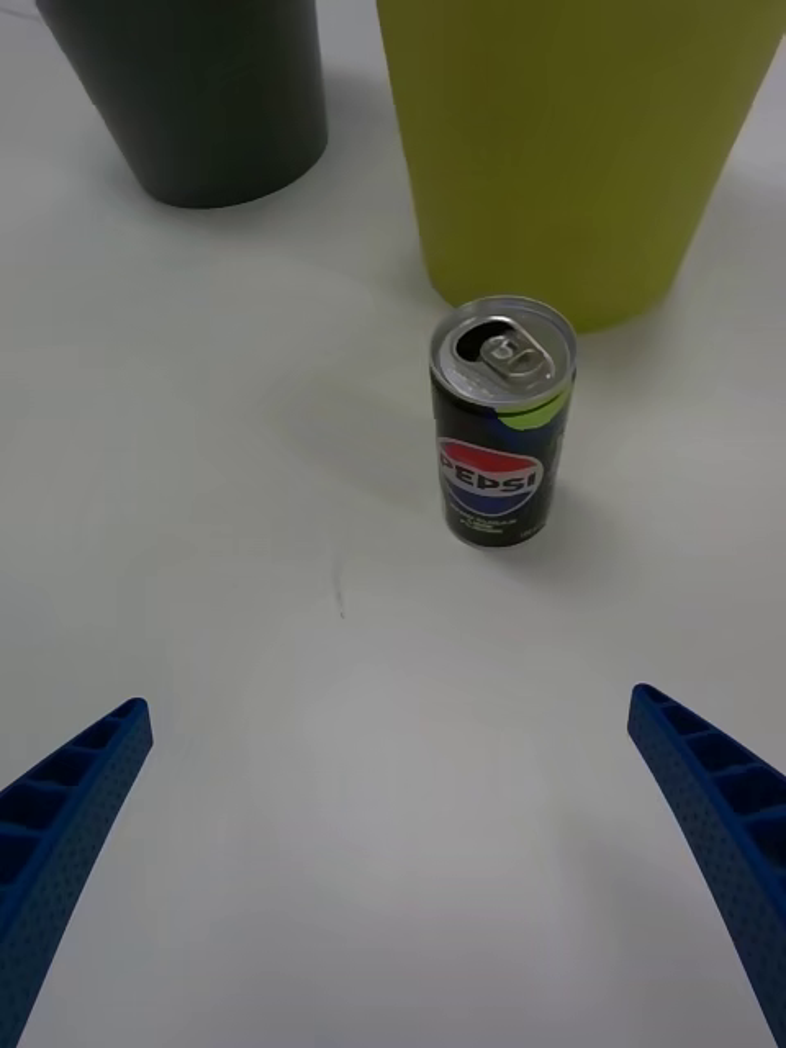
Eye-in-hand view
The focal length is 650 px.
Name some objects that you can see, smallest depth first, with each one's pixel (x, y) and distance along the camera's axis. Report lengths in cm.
1. black pepsi can: [503, 369]; 21.9 cm
2. yellow-green bucket: [567, 154]; 26.7 cm

